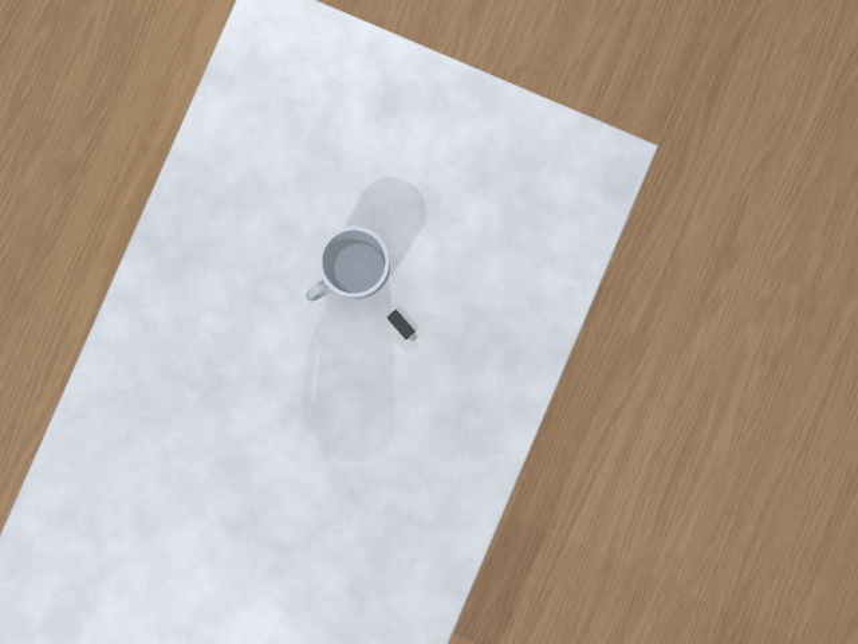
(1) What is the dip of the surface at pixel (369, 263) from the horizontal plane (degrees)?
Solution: 0°
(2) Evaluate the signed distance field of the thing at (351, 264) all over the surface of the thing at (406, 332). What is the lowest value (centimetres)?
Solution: 2.9 centimeters
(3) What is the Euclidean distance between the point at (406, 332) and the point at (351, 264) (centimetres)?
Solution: 10.1 centimeters
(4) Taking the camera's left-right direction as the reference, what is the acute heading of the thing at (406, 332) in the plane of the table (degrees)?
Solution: 49°
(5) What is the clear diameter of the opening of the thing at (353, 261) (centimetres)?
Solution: 6.8 centimeters
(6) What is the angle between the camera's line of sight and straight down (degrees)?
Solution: 2°
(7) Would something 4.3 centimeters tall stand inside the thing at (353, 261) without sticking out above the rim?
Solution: yes
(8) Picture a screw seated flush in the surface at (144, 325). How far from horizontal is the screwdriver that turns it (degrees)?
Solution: 90°
